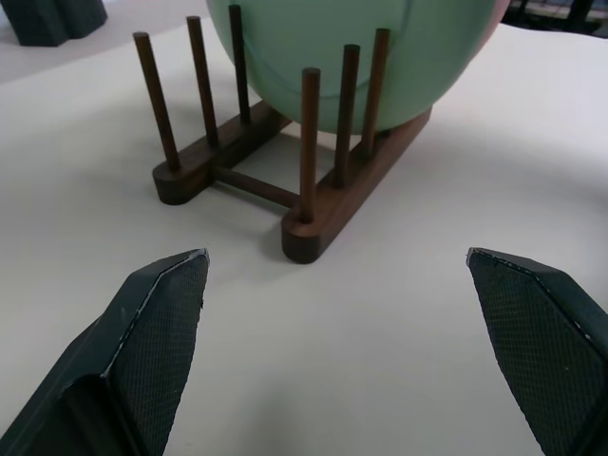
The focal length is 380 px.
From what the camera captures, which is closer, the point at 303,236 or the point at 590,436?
the point at 590,436

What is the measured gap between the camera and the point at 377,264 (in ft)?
0.63

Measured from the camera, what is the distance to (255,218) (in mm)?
219

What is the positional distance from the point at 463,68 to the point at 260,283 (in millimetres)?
160

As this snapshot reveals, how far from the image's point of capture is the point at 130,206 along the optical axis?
223 mm

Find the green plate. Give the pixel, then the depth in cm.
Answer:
(323, 47), 21.4 cm

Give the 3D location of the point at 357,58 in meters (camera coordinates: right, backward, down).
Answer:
(0.024, -0.167, -0.077)

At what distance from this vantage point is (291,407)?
0.14 meters

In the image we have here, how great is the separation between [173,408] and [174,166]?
0.17 m

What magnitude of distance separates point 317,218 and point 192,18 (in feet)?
0.42

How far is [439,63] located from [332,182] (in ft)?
0.28

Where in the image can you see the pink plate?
(496, 18)

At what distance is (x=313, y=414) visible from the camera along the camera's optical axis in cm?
13.5

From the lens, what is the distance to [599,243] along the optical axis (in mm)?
209

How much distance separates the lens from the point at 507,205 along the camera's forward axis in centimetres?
23.3

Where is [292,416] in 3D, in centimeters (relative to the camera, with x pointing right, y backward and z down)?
(-0.4, -13.4, 6.7)

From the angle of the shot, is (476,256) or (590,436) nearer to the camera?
(590,436)

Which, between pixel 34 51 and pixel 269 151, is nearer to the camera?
pixel 269 151

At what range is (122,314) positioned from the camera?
0.212ft
